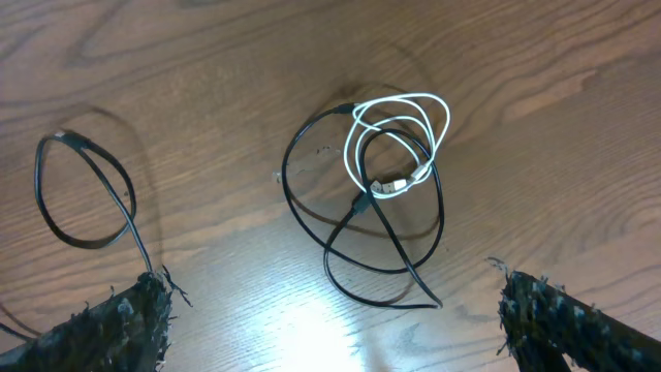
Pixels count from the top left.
Q1. Quick one: depth of pixel column 593, row 161?
A1. ~15.3 inches.

Q2. Say the depth of pixel column 37, row 237.
A2. ~14.6 inches.

Q3. is pixel column 232, row 95 closer than 7.6 inches to the camera
A3. No.

Q4. Report the depth value at pixel column 429, row 40.
A4. ~14.6 inches.

